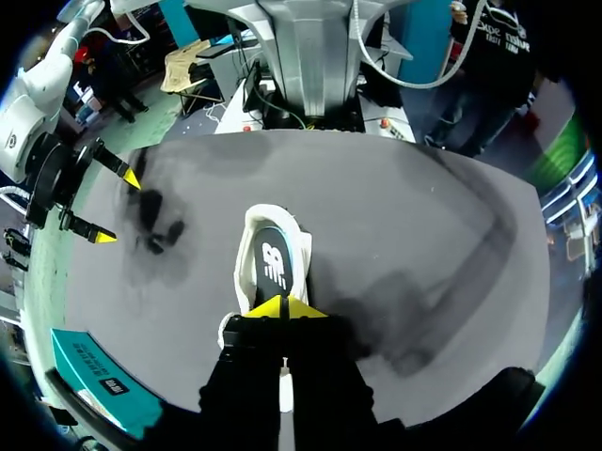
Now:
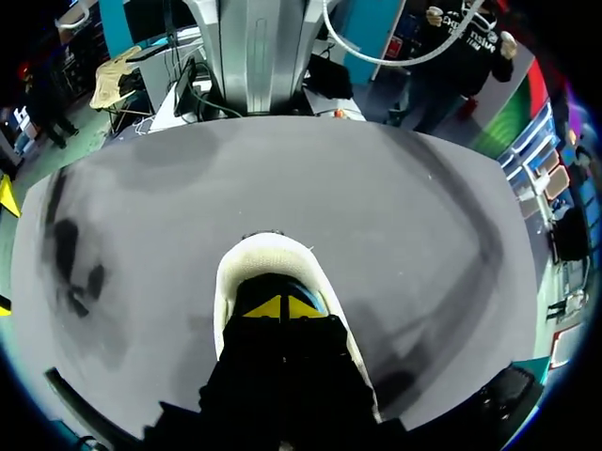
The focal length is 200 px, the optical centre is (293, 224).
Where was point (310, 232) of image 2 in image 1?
[316, 215]
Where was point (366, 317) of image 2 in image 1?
[339, 279]
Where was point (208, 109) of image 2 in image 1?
[271, 109]
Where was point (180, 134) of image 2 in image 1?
[242, 138]
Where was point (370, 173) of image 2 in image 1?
[374, 180]
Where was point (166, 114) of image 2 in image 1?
[235, 108]
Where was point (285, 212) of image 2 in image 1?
[303, 200]
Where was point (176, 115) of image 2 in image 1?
[244, 111]
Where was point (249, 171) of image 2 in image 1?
[286, 170]
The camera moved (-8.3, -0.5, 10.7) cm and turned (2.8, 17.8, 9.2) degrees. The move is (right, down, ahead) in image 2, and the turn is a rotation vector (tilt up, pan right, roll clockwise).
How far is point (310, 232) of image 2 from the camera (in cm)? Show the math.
In image 1: (316, 215)
Lens distortion: small
Corrected for the turn = (316, 215) rotated by (-2.8, -17.8, -9.2) degrees = (253, 226)
Disparity in x = 253 - 310 = -57 px
Pixels from centre = 253 - 293 = -40 px
Depth = (focal length · move right - pixels from centre · move ahead) / disparity = (200 · (-8.3) - (-40) · 10.7) / (-57) = (-1660 - (-428)) / (-57) = -1232 / (-57) = 21.6 cm
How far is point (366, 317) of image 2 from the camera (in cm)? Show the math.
In image 1: (339, 279)
Lens distortion: too large to triangulate
Depth by eye ≈ 18.2 cm
